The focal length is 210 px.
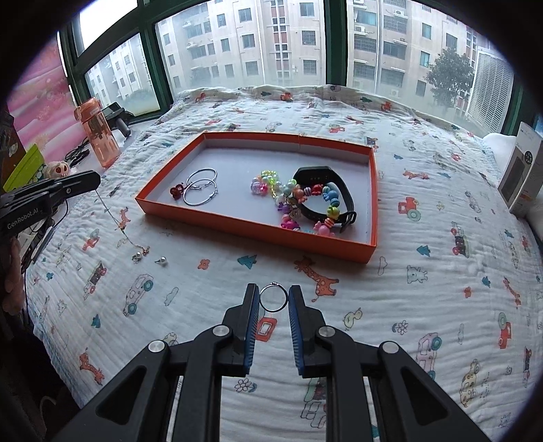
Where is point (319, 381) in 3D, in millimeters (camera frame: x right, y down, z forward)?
(37, 119, 122)

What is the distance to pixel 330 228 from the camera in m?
0.218

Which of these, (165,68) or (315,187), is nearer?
(315,187)

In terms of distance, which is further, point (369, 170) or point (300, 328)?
point (369, 170)

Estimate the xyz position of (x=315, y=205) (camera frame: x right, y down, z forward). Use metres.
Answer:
(0.048, -0.017, 0.230)

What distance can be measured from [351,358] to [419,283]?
0.161 m

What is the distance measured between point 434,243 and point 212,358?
0.252m

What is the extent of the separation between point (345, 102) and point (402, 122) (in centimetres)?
15.8

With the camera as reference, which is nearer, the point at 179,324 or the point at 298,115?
the point at 179,324

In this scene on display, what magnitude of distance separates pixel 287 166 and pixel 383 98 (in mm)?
406

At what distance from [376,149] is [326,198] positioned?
0.705 ft

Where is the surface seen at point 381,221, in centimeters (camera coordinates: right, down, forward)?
(12.8, -0.1, 22.3)

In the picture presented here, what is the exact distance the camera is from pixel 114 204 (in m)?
0.301

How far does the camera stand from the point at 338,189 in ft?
0.859

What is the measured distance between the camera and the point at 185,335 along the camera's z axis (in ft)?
0.506

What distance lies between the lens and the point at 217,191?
27.9 centimetres

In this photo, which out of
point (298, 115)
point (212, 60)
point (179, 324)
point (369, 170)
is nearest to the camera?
point (179, 324)

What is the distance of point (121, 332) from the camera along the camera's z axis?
0.501 feet

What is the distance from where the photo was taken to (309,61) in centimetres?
46.1

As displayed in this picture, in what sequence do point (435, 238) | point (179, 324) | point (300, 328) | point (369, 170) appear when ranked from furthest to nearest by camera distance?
point (369, 170), point (435, 238), point (179, 324), point (300, 328)

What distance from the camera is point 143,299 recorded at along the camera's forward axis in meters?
0.179

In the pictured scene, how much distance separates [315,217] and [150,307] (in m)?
0.195

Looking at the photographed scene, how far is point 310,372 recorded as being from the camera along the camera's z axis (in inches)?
2.42
